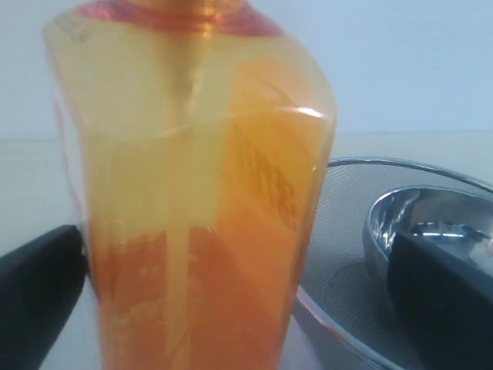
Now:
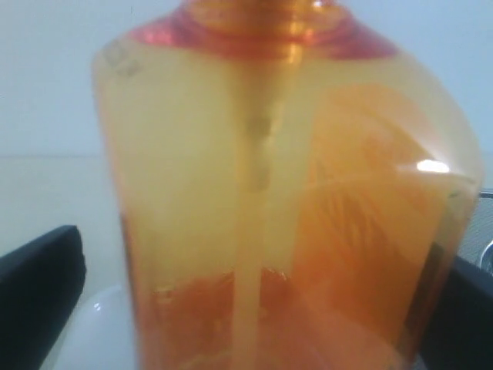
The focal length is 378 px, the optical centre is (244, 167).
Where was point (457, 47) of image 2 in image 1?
[360, 37]
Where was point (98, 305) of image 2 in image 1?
hidden
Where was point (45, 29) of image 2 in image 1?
out of view
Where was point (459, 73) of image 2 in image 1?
[363, 61]
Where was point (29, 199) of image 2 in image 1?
out of view
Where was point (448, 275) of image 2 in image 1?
on the gripper
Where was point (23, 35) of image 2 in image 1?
out of view
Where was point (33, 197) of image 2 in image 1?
out of view
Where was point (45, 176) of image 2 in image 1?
out of view
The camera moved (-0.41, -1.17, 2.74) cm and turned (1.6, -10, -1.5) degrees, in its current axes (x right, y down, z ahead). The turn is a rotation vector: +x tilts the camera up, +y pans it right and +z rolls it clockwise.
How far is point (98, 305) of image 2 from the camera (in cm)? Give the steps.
Same point in image 1: hidden, so can't triangulate
Depth by eye ≈ 27.3 cm
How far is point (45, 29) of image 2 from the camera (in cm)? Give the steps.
Same point in image 1: out of view, so can't triangulate
Depth by eye ≈ 40.5 cm
